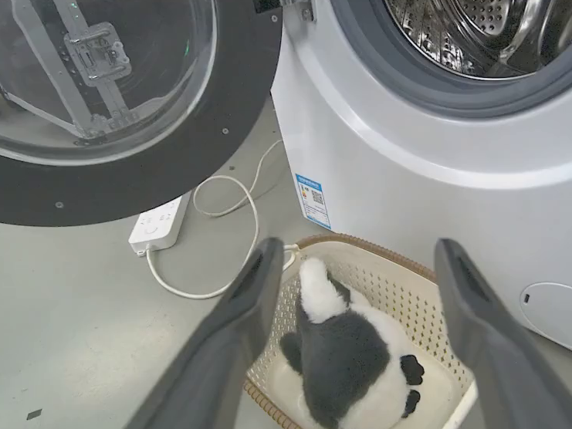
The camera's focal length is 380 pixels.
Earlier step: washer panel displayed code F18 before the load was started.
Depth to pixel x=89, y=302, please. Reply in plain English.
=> Relative to the camera, pixel x=89, y=302 sits at a depth of 79 centimetres.
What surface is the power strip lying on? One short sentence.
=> It's lying on a smooth grey floor.
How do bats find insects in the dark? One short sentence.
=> Most of them use echolocation, listening for echoes of their own calls.
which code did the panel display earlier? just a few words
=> code F18
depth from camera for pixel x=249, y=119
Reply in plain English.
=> The camera sees pixel x=249, y=119 at a depth of 52 centimetres.
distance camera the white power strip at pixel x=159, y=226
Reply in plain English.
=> From the viewpoint of this photo, the white power strip at pixel x=159, y=226 is 89 centimetres away.
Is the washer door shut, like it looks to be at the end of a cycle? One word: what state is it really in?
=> Open
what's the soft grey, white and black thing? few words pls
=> a plush toy
